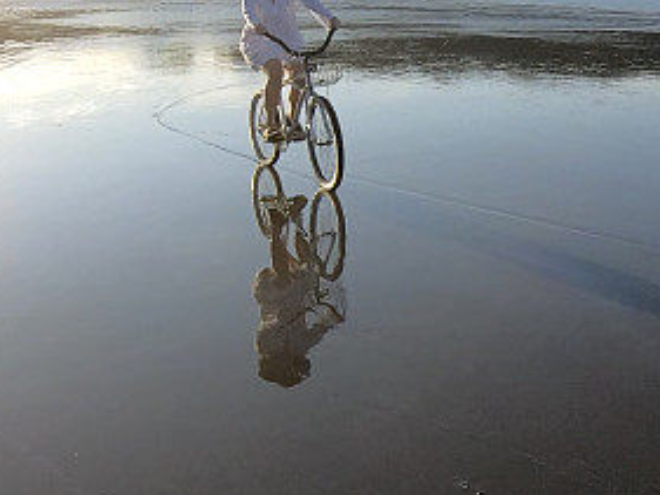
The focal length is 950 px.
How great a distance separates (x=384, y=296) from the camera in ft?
25.1

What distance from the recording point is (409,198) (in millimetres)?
10486

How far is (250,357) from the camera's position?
6.76m

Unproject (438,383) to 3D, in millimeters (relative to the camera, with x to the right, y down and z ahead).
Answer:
(692, 874, 6092)

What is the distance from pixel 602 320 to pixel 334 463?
2623mm

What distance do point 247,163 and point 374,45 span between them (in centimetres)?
1414

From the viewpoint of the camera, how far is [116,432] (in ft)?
19.2

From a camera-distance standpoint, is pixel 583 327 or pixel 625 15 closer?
pixel 583 327

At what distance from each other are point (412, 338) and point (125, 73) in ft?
50.8

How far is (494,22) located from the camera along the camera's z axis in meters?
35.3

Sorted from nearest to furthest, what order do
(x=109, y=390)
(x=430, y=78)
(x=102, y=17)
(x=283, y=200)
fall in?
(x=109, y=390), (x=283, y=200), (x=430, y=78), (x=102, y=17)

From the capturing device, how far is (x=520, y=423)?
5477 millimetres

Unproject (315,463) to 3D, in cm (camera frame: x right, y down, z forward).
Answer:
(-7, 118, 528)

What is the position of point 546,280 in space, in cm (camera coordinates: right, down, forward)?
(179, 26, 776)

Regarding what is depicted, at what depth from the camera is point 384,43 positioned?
26.4 m

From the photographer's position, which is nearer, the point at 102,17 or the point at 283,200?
the point at 283,200

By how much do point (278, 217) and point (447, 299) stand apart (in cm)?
296

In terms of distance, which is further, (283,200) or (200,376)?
(283,200)

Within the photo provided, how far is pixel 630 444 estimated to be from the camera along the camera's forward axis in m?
5.11

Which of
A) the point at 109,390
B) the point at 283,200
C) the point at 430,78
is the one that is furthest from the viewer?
the point at 430,78

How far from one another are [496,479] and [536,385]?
117 centimetres

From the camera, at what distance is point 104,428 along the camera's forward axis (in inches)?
233

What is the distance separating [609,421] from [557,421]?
31 cm
